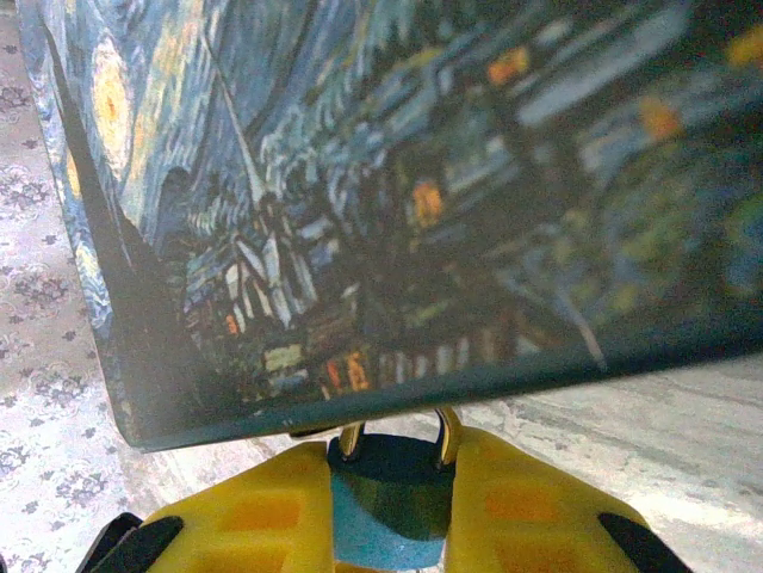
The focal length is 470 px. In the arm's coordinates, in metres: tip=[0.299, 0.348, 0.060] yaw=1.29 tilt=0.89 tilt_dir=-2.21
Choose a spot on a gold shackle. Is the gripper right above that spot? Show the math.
Gold shackle: at (447, 436)
Where the gripper would land: (510, 403)
Offset right in the image ≈ 0.013 m, after correcting for the viewing angle (in raw pixels, the point is left of the landing spot)
Offset up in the image ≈ 0.009 m, after correcting for the viewing angle (in raw pixels, the point is below the landing spot)
Image right, in the arm's axes = (cos(yaw), sin(yaw)) = (cos(1.29), sin(1.29)) = (0.277, 0.961)
Image up, in the arm's axes = (-sin(yaw), cos(yaw)) = (-0.961, 0.277)
Move = offset right · image right + offset up · image up = 0.013 · (0.277, 0.961) + 0.009 · (-0.961, 0.277) = (-0.005, 0.015) m
Target = tip + move = (0.299, 0.348) + (-0.005, 0.015) = (0.294, 0.363) m
Distance to move = √((-0.005)² + 0.015²) = 0.016 m
Lined up (within 0.02 m)? 0.016 < 0.02, so yes
